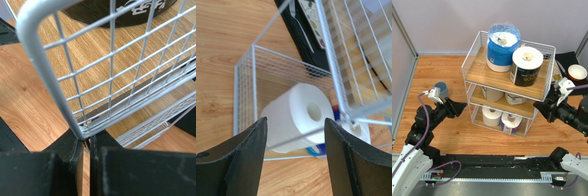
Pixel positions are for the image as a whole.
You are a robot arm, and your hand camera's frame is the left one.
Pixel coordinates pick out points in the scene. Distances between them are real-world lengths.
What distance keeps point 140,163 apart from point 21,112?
573 mm

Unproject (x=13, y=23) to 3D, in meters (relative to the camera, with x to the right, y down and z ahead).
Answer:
(-0.369, -0.328, 0.737)

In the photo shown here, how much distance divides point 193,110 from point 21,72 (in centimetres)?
57.2

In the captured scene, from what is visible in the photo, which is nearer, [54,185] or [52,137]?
[54,185]

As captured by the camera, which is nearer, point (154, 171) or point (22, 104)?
point (154, 171)

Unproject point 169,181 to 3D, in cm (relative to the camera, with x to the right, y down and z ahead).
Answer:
(1.2, 1.4, 3.1)

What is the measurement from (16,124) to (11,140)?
51 millimetres

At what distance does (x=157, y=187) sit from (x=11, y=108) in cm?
60.1

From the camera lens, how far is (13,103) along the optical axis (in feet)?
1.845

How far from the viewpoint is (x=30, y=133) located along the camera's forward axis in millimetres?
515

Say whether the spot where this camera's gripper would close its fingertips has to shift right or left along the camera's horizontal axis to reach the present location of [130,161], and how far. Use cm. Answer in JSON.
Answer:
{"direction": "right", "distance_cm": 1.7}

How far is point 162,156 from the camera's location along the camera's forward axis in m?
0.034

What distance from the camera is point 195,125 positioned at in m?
0.494

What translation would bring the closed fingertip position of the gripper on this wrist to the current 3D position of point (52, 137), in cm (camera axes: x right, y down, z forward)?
(-12.2, 9.9, 35.8)

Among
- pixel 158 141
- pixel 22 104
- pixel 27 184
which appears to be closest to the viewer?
pixel 27 184

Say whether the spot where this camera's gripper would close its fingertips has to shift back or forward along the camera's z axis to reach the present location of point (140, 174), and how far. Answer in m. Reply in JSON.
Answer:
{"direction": "back", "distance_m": 0.117}

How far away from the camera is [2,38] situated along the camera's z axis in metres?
0.357

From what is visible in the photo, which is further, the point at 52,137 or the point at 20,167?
the point at 52,137

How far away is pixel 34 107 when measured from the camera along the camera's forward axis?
1.806ft

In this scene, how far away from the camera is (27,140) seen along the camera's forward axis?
50.5 cm

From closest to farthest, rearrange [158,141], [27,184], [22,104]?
[27,184]
[158,141]
[22,104]

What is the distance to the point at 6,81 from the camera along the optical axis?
60.1cm

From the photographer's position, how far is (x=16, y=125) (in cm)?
52.8

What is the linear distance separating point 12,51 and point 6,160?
73.1cm

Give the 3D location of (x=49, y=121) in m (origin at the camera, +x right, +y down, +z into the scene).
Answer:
(-0.150, 0.072, 0.529)

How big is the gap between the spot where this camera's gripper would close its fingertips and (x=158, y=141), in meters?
0.395
